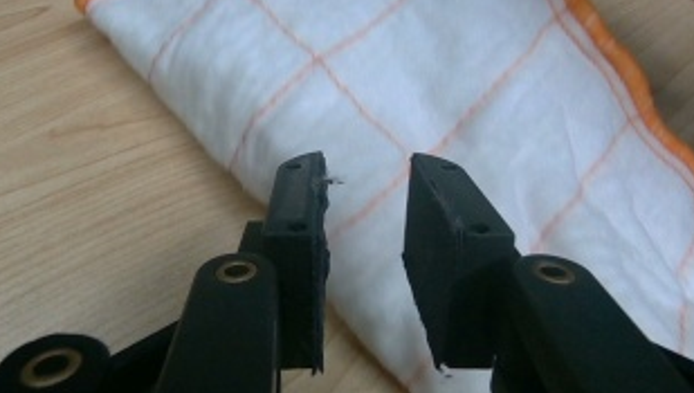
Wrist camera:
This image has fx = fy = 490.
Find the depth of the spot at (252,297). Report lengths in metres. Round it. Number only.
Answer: 0.07
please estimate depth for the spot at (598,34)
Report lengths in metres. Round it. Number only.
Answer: 0.21
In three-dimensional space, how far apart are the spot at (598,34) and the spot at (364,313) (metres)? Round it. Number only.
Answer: 0.17
